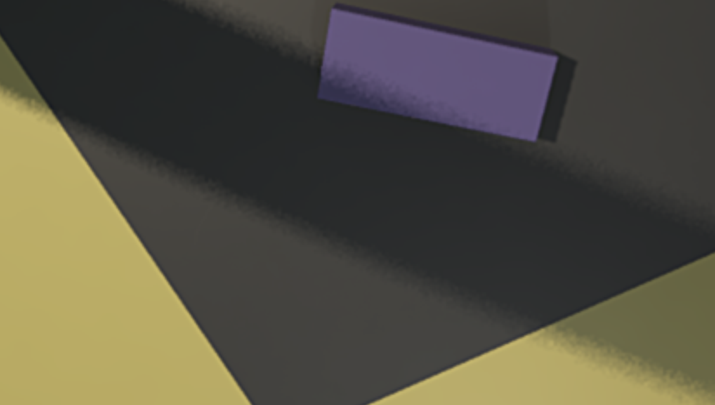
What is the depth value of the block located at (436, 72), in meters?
0.370

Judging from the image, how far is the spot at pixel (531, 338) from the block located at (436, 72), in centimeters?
16.3

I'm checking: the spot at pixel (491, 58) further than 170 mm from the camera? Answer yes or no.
Yes.

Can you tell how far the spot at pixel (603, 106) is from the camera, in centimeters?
39.3

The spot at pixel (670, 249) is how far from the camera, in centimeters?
41.6

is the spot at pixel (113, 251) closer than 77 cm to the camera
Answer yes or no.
Yes.

